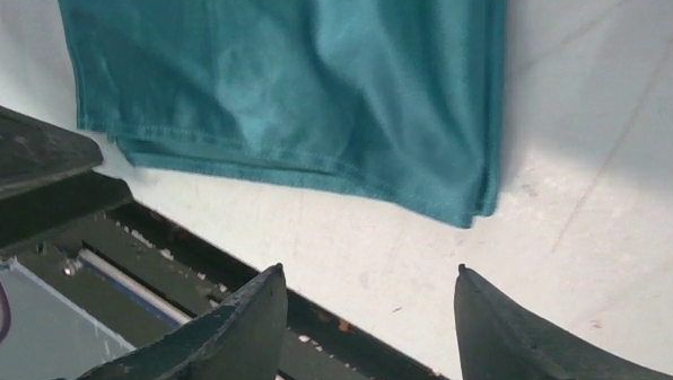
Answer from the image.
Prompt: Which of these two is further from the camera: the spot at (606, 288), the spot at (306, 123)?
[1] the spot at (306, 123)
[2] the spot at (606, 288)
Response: 1

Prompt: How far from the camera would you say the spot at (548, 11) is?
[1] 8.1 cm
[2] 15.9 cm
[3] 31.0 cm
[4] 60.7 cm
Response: 2

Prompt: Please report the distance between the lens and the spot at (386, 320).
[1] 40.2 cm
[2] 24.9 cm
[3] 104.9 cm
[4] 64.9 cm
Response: 2

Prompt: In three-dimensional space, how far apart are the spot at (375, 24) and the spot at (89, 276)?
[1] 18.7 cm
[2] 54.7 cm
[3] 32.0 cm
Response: 3

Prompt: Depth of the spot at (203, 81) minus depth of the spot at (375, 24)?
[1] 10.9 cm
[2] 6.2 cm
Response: 2

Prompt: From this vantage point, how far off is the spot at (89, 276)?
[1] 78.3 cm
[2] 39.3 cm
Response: 2

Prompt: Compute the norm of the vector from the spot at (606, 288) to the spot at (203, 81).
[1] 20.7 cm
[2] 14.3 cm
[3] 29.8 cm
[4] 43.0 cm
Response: 1

